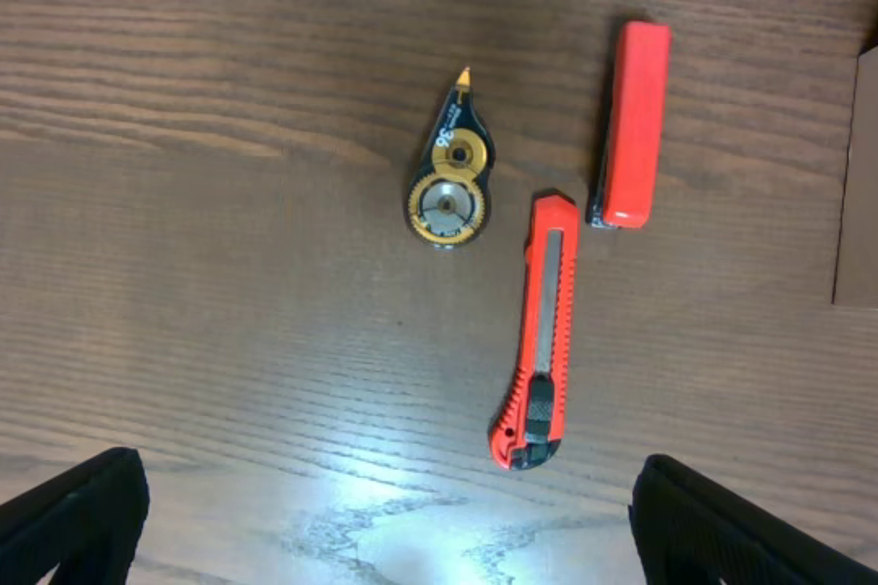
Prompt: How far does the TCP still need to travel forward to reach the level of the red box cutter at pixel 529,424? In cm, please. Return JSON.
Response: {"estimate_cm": 15.2}

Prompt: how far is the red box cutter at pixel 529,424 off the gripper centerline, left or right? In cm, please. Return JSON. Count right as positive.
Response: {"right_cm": 7.7}

